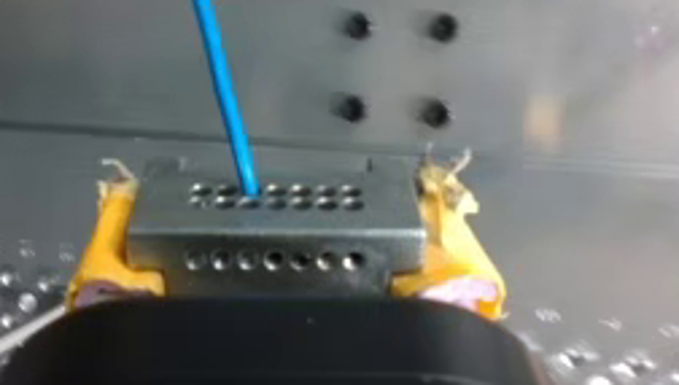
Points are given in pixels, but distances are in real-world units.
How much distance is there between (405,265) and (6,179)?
0.276 m

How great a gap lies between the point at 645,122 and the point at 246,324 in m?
0.226

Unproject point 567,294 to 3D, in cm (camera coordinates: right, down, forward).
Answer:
(8.0, 3.6, 29.6)

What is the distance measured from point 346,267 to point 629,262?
19.6cm

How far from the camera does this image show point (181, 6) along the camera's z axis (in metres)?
0.310

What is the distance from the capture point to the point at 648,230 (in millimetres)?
285

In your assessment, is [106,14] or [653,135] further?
[106,14]

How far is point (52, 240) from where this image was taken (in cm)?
34.7

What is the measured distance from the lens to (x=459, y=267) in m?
0.121

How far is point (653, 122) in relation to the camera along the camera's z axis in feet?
0.911

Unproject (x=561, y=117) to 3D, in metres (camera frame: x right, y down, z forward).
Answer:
(0.076, -0.026, 0.285)

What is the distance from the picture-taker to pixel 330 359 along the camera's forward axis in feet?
0.264

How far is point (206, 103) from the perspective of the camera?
1.037 ft

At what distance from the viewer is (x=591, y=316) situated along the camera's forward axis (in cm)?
29.5

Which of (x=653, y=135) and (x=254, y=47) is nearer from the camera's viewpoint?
(x=653, y=135)

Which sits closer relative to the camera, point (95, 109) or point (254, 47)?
point (254, 47)

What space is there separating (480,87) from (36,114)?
0.186 m

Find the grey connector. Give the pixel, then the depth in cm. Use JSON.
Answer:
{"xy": [270, 230], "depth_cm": 11.7}
